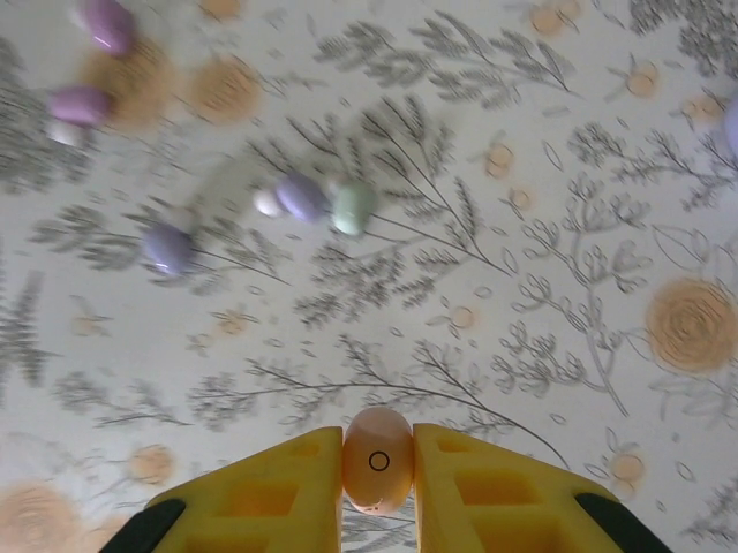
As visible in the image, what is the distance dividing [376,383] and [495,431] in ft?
0.18

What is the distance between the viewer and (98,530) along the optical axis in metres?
0.19

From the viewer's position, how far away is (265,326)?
189 mm

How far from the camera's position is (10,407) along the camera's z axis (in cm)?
19.0

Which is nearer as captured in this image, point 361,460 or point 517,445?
point 361,460

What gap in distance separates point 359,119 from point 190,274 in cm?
9.7

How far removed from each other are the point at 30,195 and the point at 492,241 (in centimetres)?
19.7

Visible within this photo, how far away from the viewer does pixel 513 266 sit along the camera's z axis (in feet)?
0.62

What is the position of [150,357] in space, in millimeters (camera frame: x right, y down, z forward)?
(-94, 35, 190)

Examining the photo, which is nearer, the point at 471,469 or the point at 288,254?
the point at 471,469

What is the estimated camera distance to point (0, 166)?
0.19 meters

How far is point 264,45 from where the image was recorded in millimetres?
189

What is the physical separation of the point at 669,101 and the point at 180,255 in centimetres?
21.2

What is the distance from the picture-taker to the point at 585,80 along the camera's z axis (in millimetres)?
188

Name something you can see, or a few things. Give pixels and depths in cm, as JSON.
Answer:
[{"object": "pink earbud", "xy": [378, 459], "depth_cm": 8.6}]

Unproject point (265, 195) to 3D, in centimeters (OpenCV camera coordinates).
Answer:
(-4.3, -3.2, 18.0)

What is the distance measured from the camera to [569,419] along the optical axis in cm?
18.8
